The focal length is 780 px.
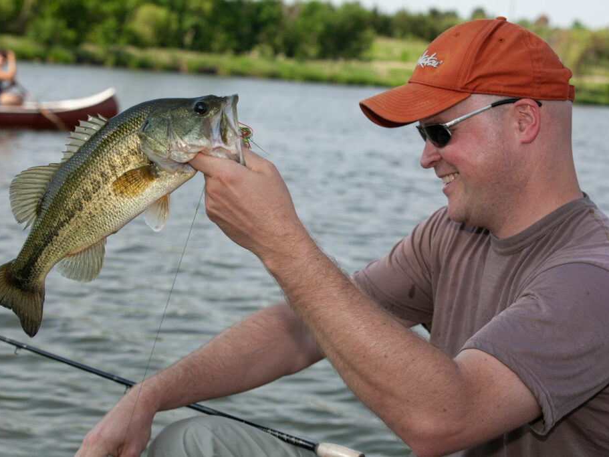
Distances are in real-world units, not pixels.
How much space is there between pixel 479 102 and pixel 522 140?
183 mm

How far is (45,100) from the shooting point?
26.6m

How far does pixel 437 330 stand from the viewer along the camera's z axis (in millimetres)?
2853

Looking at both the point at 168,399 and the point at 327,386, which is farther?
the point at 327,386

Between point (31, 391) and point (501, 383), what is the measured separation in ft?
13.0

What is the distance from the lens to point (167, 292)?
24.3 feet

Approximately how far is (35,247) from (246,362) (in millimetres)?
994

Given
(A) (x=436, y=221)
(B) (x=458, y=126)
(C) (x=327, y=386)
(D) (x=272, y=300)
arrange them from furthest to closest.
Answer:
(D) (x=272, y=300), (C) (x=327, y=386), (A) (x=436, y=221), (B) (x=458, y=126)

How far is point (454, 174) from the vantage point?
8.63ft

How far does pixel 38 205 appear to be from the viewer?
2.37 meters

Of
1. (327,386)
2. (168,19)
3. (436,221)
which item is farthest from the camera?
(168,19)

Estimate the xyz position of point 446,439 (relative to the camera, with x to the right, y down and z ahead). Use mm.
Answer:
(367, 545, 2021)

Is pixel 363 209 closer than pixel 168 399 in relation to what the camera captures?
No

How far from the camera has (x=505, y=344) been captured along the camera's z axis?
79.3 inches

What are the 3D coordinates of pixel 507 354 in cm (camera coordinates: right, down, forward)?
(52, 32, 200)

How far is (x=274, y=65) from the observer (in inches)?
2506

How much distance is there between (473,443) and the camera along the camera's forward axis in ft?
6.80

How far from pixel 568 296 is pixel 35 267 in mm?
1526

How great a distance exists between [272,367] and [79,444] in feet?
6.72

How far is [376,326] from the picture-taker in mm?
2043

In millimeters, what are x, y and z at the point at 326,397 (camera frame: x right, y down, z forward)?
(156, 1188, 5504)

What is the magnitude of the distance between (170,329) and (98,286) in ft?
4.08
